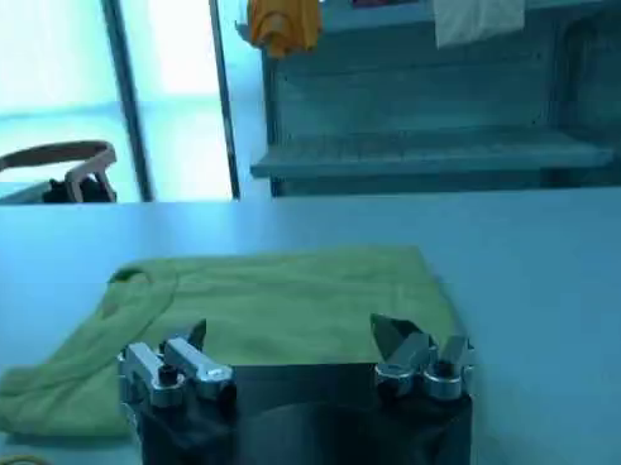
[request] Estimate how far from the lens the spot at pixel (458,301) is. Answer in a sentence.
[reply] Relative to the camera, the spot at pixel (458,301) sits at a depth of 10.9 in.
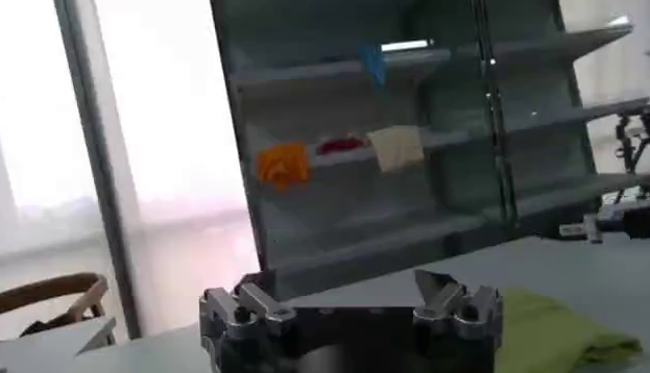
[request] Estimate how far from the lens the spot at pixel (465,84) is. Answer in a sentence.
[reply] Relative to the camera, the spot at pixel (465,84) sits at a depth of 55.2 in.
